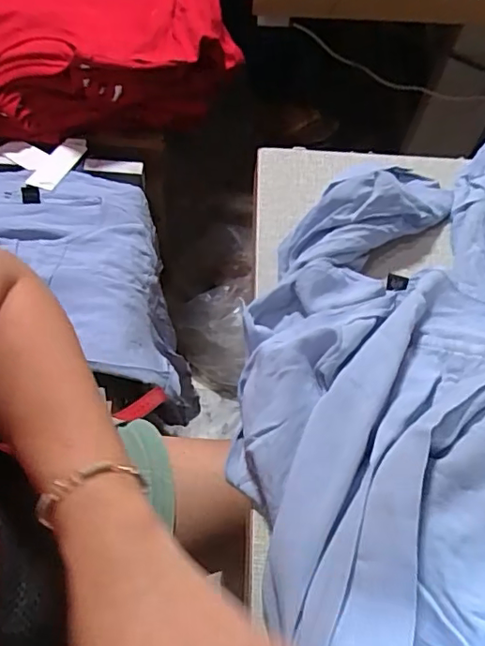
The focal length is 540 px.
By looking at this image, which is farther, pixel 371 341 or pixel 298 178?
pixel 298 178

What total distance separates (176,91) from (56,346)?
620 millimetres

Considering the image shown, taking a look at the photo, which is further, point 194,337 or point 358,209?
point 194,337

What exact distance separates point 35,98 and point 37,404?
26.45 inches

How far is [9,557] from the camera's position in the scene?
1.076ft

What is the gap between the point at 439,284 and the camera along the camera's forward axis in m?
0.40

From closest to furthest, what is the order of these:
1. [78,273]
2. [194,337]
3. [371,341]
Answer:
1. [371,341]
2. [78,273]
3. [194,337]

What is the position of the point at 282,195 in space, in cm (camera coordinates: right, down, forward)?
(3.4, -11.0, 46.9)

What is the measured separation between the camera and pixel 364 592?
278mm

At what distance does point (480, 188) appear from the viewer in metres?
0.47

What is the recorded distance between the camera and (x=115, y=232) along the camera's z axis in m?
0.76

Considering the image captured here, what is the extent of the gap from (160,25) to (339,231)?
60.2cm

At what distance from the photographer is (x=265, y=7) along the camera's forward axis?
2.231 feet

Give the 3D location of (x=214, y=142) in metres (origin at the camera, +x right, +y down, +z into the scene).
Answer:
(-0.072, -0.455, 1.351)

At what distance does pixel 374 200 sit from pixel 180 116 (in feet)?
1.82

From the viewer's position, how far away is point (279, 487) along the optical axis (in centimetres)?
32.0

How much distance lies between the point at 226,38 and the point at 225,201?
596 millimetres

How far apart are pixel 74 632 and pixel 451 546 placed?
7.38 inches

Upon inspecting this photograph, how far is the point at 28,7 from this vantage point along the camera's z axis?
0.84 meters

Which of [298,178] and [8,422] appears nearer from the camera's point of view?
[8,422]

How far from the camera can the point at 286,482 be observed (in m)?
0.32

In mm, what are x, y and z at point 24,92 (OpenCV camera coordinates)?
(-339, -360, 812)

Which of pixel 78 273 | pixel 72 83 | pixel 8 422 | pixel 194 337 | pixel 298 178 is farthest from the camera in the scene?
pixel 194 337
